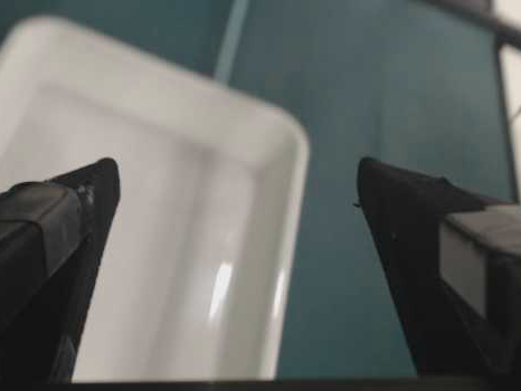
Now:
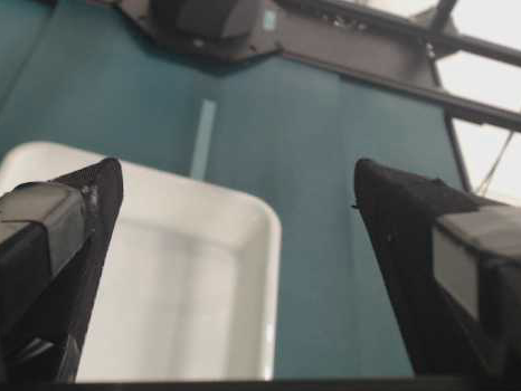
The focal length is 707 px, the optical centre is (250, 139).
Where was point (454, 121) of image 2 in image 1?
[504, 47]
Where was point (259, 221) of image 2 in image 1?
[285, 144]
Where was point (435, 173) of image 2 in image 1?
[477, 106]
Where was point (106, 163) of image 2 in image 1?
on the gripper
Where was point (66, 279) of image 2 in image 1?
on the gripper
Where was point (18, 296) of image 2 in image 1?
on the gripper
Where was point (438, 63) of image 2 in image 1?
out of view
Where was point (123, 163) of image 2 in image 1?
[142, 58]
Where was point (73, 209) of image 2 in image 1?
on the gripper
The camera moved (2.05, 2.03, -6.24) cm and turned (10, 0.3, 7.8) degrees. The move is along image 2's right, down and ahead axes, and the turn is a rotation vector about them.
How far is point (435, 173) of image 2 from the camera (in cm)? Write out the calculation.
Match in image 1: (477, 106)
Lens distortion: small
Without the rotation = (477, 106) rotated by (-10, -0.3, -7.8) degrees = (475, 199)
Shift in x = 475 - 435 = 40 px
Pixels from centre = 475 - 250 = 225 px
Depth = (focal length · move right - pixels from centre · move ahead) / shift = (707 · 2.05 - 225 · (-6.24)) / 40 = (1449.35 - (-1404)) / 40 = 2853.35 / 40 = 71.3 cm
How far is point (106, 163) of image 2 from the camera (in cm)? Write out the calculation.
Match in image 1: it moves with the camera, so can't triangulate
Depth ≈ 15.2 cm
